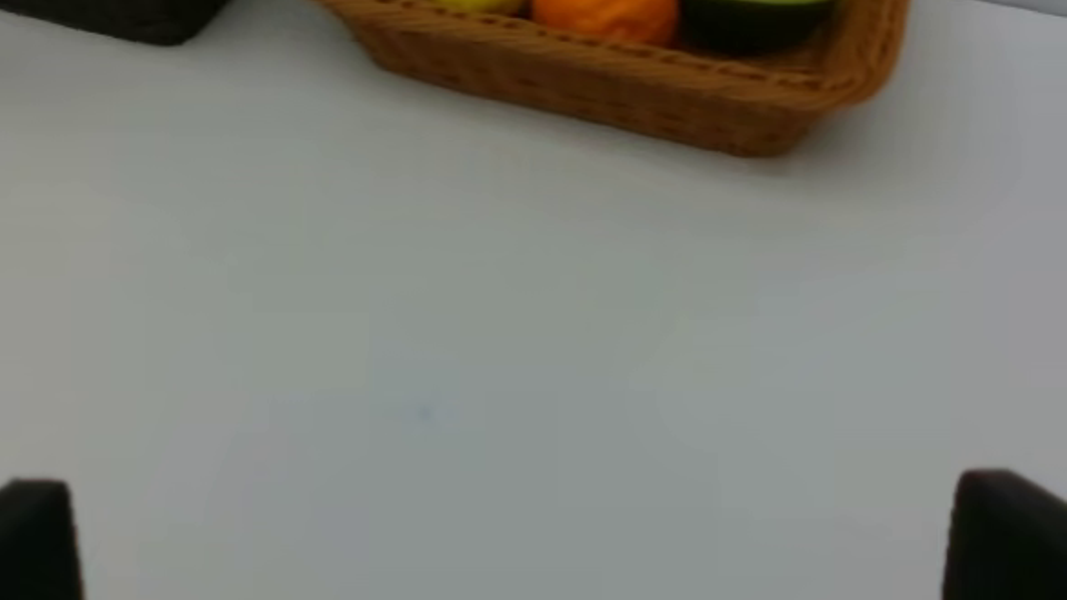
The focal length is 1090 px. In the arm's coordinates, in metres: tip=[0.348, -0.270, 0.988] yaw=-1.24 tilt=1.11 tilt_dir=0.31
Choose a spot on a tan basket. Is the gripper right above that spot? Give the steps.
Tan basket: at (631, 99)
Spot straight below the gripper: below the picture
Error right in the picture ≈ 0.077 m
Error up in the picture ≈ 0.352 m
Picture right, in the arm's axes = (cos(yaw), sin(yaw)) = (cos(-1.24), sin(-1.24)) = (0.325, -0.946)
Picture up, in the arm's axes = (-sin(yaw), cos(yaw)) = (0.946, 0.325)
Move = error right × picture right + error up × picture up = 0.077 × (0.325, -0.946) + 0.352 × (0.946, 0.325) = (0.358, 0.042) m
Target = tip + move = (0.348, -0.270) + (0.358, 0.042) = (0.706, -0.228) m
Distance to move = √(0.358² + 0.042²) = 0.360 m
Lined up (within 0.02 m)? 0.360 ≥ 0.02, so no
